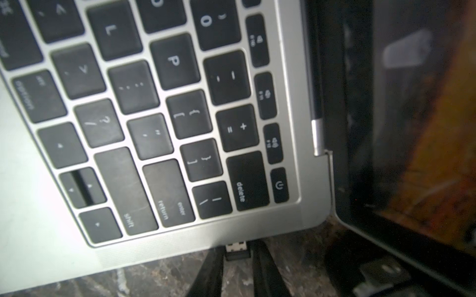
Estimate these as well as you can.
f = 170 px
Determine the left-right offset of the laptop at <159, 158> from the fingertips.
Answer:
Left: 3.5 cm
